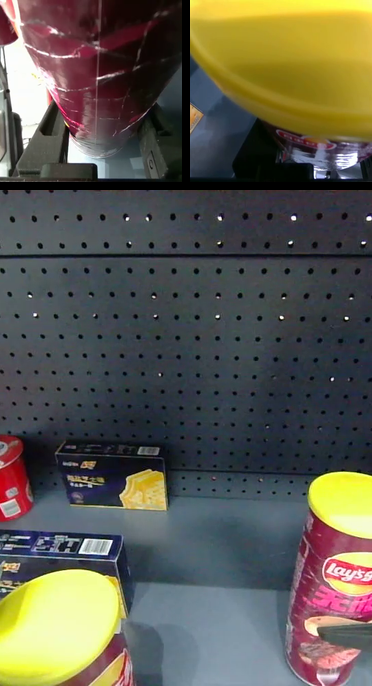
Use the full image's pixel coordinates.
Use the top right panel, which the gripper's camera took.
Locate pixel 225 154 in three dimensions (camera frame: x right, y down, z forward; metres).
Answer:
(-0.064, 0.073, 0.199)

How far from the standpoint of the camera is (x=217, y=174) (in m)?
0.190

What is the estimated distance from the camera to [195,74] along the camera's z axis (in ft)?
0.819

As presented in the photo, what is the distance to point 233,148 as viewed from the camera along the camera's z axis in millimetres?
202

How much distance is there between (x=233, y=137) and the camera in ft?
0.684

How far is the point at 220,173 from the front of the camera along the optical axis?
0.190 metres

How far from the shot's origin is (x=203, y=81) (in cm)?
24.5

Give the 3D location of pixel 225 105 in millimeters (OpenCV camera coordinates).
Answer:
(-72, 19, 229)

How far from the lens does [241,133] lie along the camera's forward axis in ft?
0.691

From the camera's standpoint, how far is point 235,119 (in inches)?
8.66

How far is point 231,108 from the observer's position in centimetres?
22.7

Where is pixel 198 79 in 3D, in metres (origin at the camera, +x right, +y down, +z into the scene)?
(-0.112, -0.016, 0.246)
